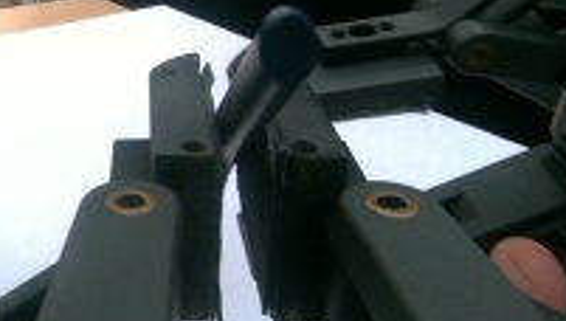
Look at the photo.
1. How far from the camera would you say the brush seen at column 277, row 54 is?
Roughly 7.8 cm.
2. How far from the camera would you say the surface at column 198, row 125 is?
Roughly 8.7 cm.
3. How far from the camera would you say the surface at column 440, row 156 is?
Roughly 47.1 cm.
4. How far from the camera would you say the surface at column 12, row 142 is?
Roughly 33.5 cm.
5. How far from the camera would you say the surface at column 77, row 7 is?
Roughly 62.9 cm.
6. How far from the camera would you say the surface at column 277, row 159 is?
Roughly 8.4 cm.
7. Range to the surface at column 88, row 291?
Roughly 5.8 cm.
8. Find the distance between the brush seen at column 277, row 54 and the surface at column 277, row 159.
Roughly 1.4 cm.
